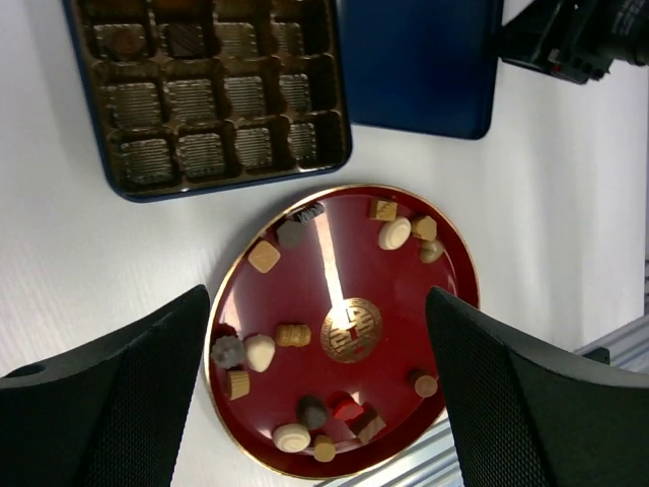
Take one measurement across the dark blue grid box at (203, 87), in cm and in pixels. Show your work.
Actual size ≈ 18.0 cm
Endpoints: (88, 102), (341, 71)
Apparent size = sqrt((341 - 88)^2 + (102 - 71)^2) = 255 px
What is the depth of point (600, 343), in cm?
59.8
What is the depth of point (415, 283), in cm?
43.6
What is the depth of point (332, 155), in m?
0.339
